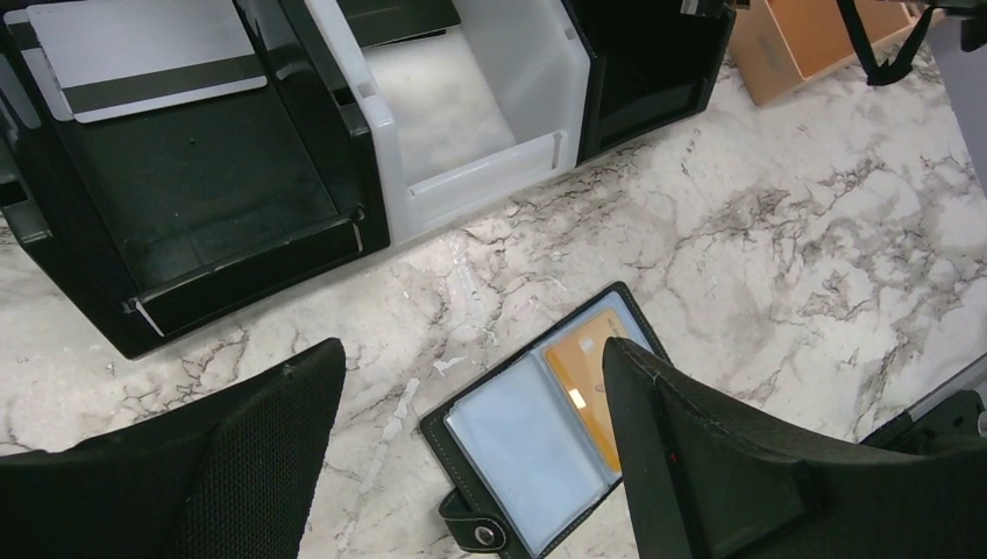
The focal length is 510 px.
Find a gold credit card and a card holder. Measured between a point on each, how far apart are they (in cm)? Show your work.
Gold credit card: at (574, 355), depth ≈ 30.2 cm
Card holder: at (470, 418), depth ≈ 27.1 cm
Gap across the image ≈ 6.7 cm
Depth gap = 30.2 - 27.1 = 3.1 cm
Total distance = √(gap across the image² + depth gap²) = √(6.7² + 3.1²) = 7.4 cm
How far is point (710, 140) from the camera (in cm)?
38.7
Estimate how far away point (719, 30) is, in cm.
29.5
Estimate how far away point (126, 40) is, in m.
0.243
